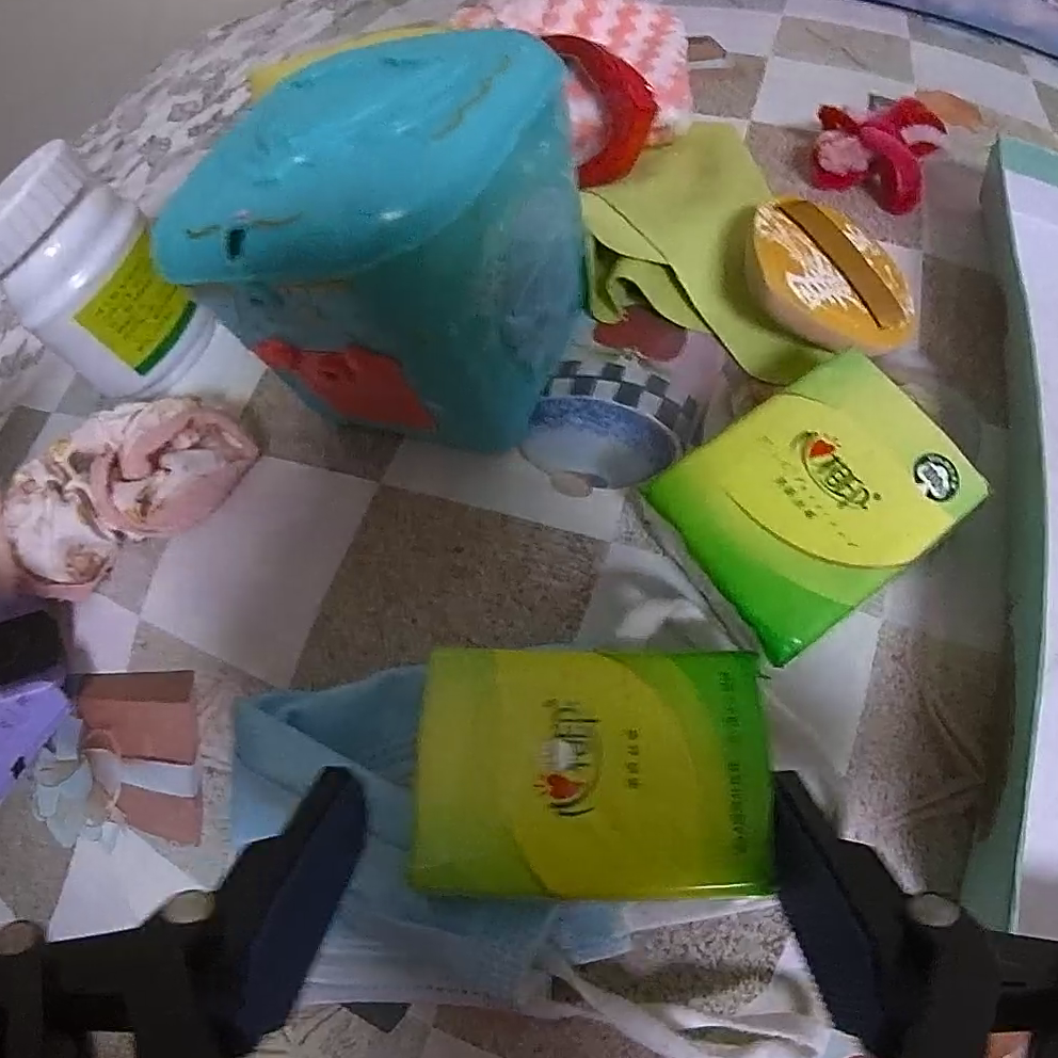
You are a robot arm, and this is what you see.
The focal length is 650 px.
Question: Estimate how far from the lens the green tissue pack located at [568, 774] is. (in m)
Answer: 0.108 meters.

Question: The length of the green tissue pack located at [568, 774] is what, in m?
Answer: 0.062 meters.

